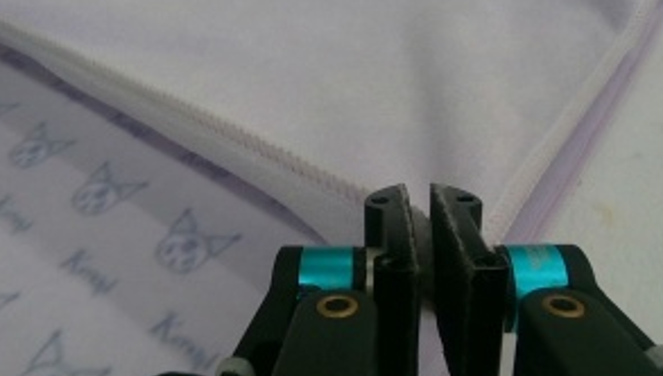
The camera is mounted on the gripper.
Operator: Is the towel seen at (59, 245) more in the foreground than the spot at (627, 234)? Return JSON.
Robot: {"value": false}
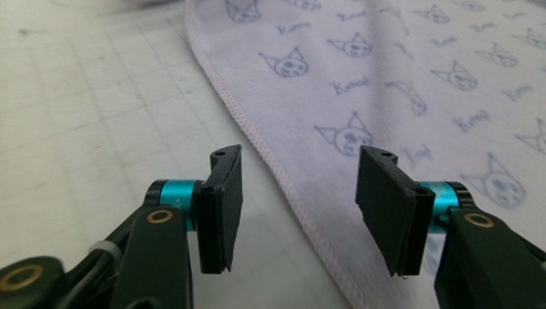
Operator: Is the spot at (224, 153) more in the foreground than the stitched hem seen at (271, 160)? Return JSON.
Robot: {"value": true}
